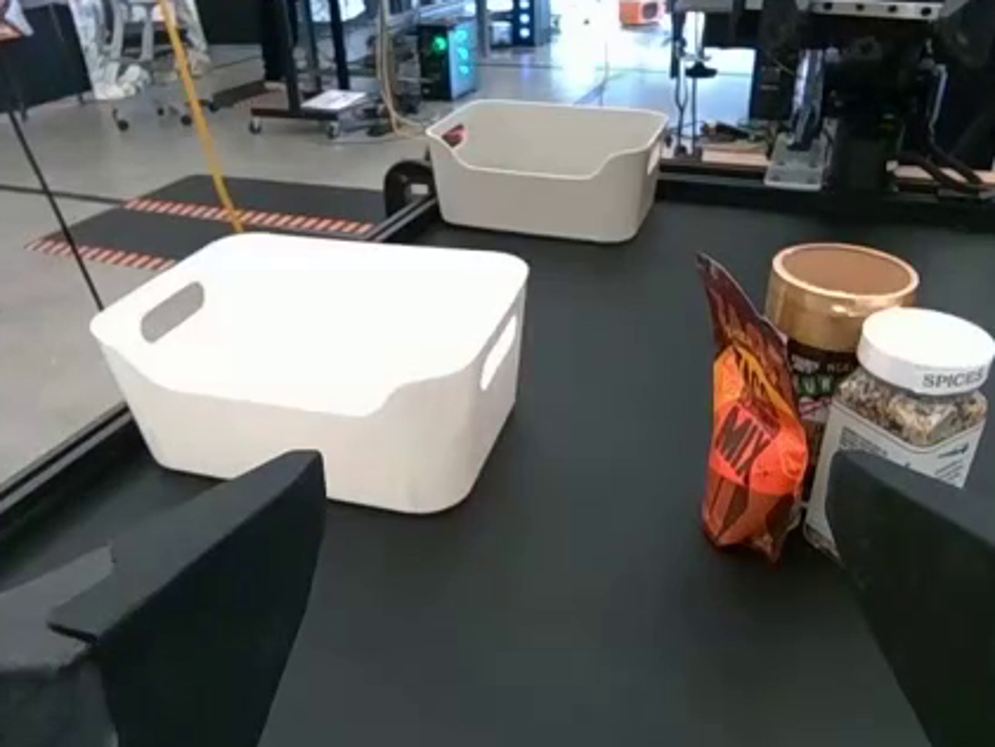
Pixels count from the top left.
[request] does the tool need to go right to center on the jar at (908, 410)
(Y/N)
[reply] Y
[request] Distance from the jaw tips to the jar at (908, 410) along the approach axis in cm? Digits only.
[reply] 15.7
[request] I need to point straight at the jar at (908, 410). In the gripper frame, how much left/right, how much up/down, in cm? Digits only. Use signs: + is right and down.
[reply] [13.6, 5.5]
